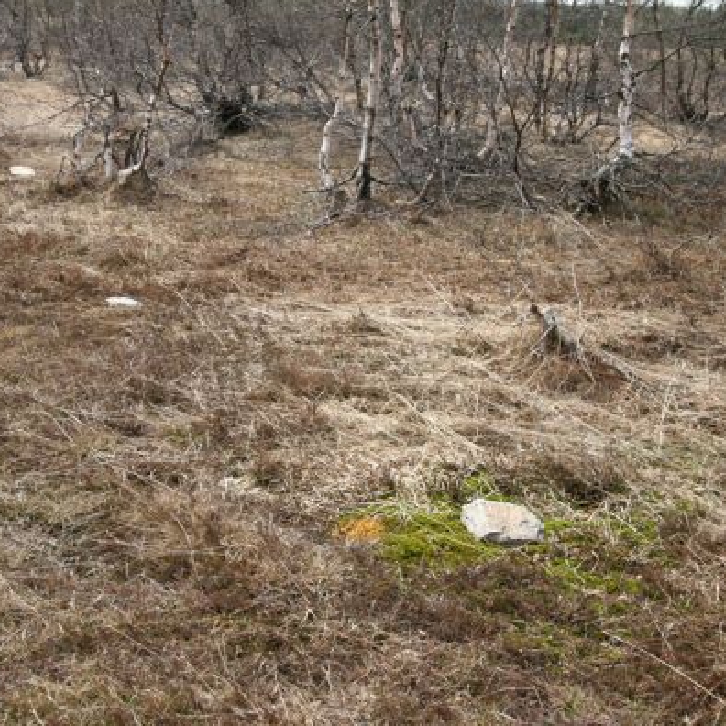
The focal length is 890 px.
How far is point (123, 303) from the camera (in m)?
6.070
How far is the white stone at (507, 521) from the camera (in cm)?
345.7
